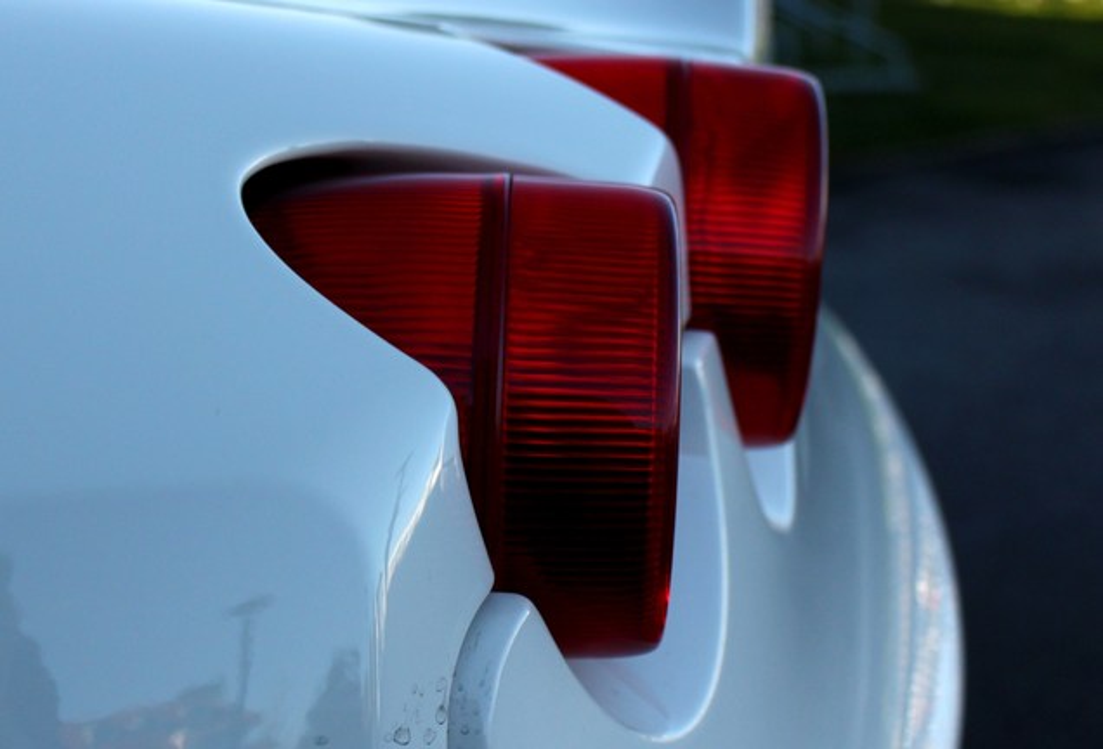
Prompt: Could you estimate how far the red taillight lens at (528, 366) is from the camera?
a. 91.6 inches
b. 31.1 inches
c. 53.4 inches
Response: b

